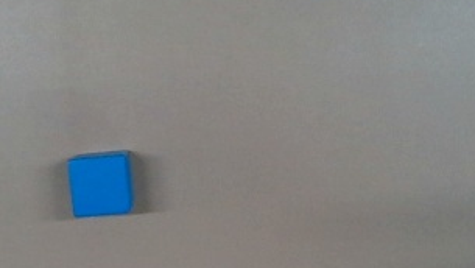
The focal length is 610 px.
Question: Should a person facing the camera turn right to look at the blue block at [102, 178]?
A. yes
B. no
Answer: A.

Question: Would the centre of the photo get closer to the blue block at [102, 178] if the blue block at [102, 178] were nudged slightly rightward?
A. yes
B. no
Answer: A.

